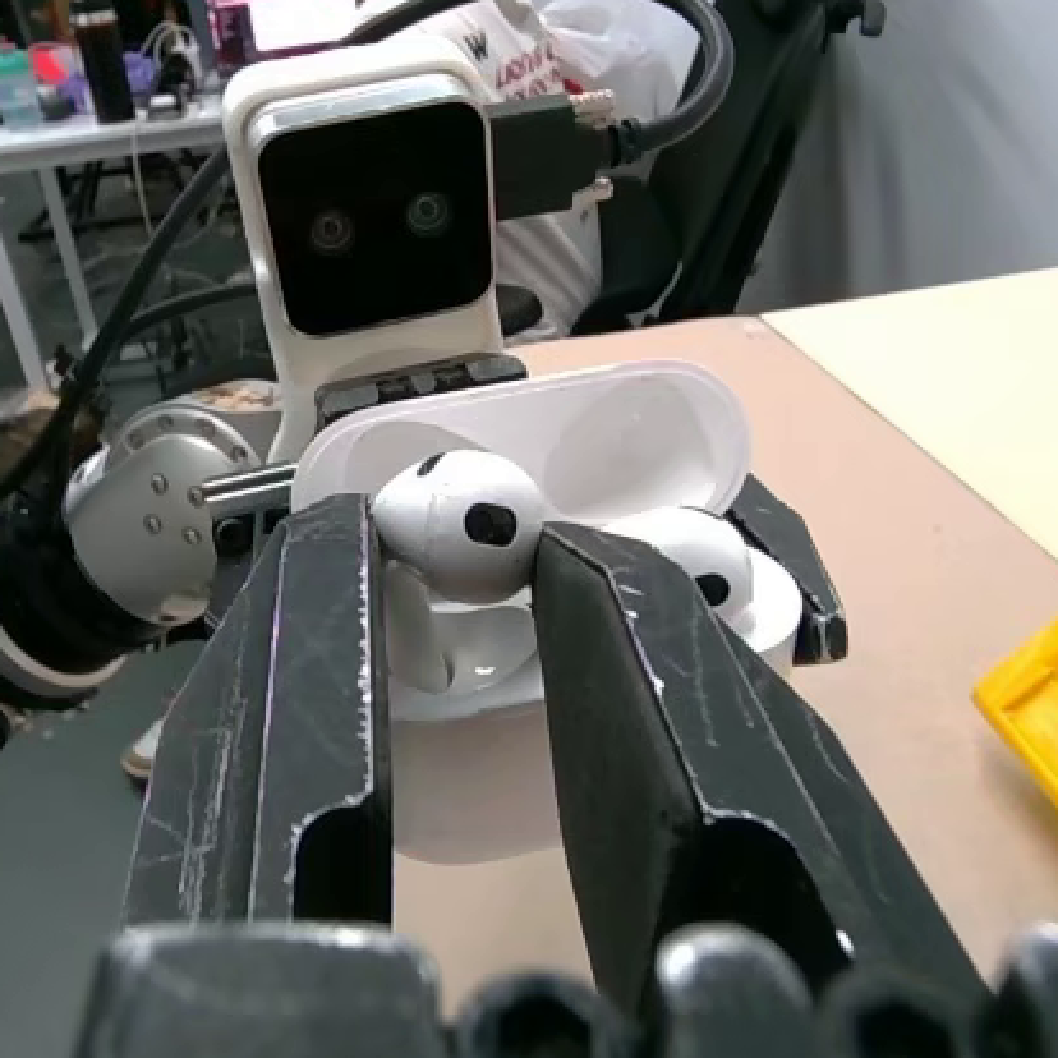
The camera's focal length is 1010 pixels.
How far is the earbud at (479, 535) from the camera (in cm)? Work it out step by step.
Real size ≈ 1.7 cm
Opposite edges: (412, 468), (528, 584)
Apparent size = sqrt((528 - 412)^2 + (584 - 468)^2) = 164 px
Depth = focal length * real size / apparent size = 1010 * 1.7 / 164 = 10.5 cm
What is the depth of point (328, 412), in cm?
18.3
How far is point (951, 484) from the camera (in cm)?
49.3
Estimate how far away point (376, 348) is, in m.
0.188
